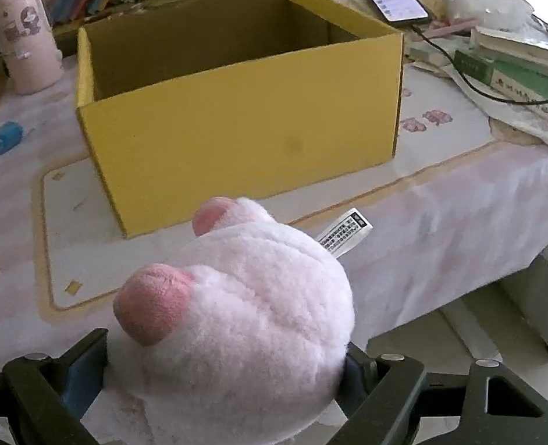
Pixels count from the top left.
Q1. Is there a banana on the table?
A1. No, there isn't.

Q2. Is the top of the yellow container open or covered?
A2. The top of the yellow container is open.

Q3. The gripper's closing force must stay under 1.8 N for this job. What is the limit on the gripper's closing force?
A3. 1.8 N

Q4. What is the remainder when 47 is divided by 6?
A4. 5

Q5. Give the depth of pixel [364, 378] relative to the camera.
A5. 9.6 cm.

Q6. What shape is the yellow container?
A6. It is a rectangular box shape.

